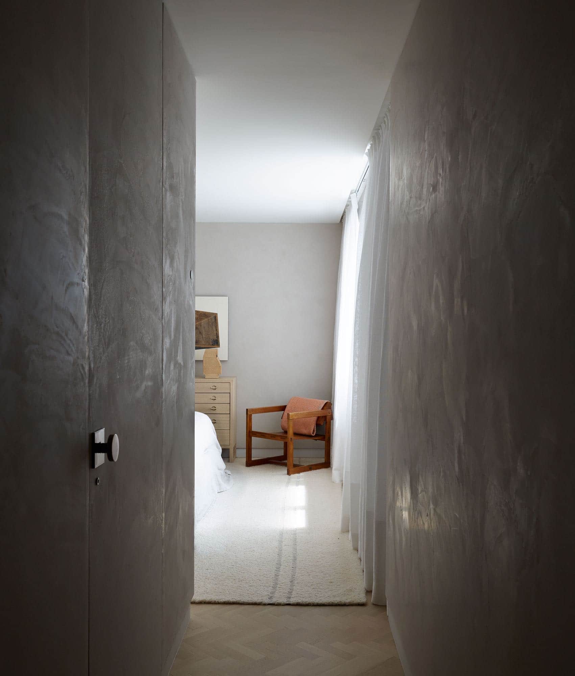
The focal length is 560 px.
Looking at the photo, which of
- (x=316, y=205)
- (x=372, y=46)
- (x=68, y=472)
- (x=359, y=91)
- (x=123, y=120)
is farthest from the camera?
(x=316, y=205)

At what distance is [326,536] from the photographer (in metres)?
3.72

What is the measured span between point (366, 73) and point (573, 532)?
230 cm

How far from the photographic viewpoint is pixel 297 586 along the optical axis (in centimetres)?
295

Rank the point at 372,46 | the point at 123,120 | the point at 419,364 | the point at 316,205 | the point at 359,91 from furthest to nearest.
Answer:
the point at 316,205
the point at 359,91
the point at 372,46
the point at 419,364
the point at 123,120

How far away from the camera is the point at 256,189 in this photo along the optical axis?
4691 millimetres

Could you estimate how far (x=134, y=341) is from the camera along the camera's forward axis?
1695 millimetres

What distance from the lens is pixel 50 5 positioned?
3.55ft

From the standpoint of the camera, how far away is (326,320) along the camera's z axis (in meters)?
6.30

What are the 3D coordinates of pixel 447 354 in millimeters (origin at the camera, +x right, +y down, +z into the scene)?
(453, 46, 1598)

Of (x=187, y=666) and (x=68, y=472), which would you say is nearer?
(x=68, y=472)

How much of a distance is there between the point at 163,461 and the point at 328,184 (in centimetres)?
303

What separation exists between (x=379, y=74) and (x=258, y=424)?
4339 mm

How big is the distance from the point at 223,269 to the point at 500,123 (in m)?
5.29

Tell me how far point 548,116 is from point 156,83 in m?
1.44

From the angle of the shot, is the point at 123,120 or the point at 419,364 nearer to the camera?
the point at 123,120

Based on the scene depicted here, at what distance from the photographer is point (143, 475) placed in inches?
70.5

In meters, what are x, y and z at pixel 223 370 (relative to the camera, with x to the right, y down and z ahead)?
(-0.71, 0.36, 6.31)

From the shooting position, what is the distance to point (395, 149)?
2535 millimetres

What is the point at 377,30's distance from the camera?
7.27ft

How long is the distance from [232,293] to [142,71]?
455 centimetres

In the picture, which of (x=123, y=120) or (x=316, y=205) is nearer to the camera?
(x=123, y=120)

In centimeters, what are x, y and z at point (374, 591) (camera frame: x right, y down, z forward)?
(43, 125, 277)
